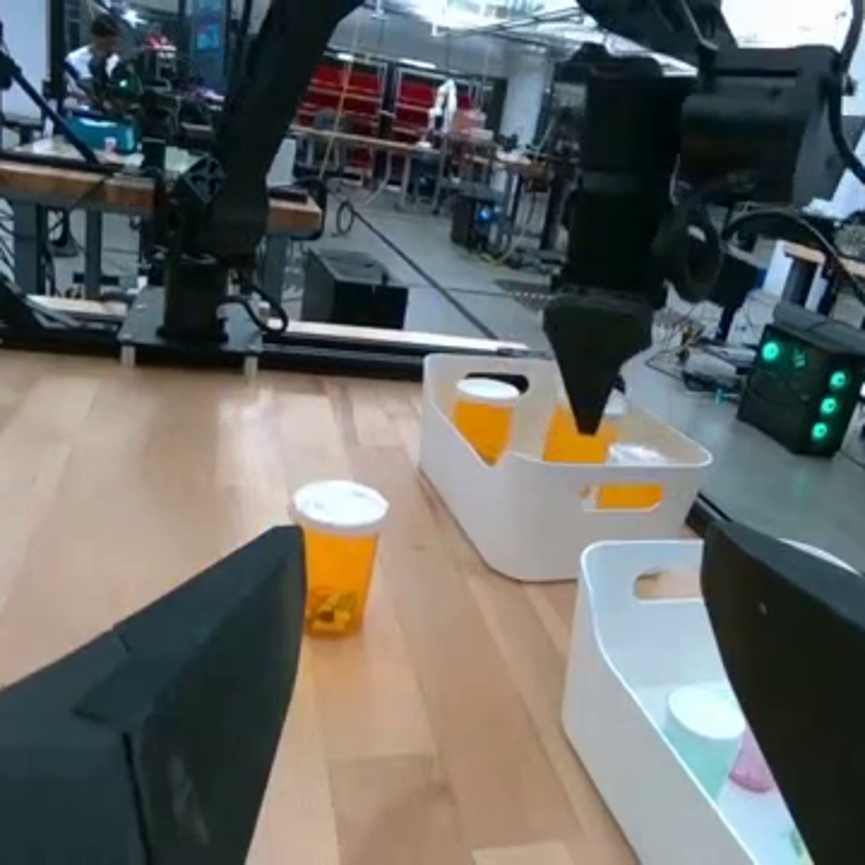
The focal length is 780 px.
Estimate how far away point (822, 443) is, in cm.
322.3
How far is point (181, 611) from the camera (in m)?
0.080
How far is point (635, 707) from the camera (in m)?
0.294
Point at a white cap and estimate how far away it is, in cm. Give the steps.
Position in the image: (335, 505)
Edge pixels: (291, 508), (388, 508)
Size in pixels = 388 - 291 = 97 px
Physical size ≈ 4.6 cm
Depth = focal length * physical size / size in pixels = 780 * 4.6 / 97 = 37.0 cm
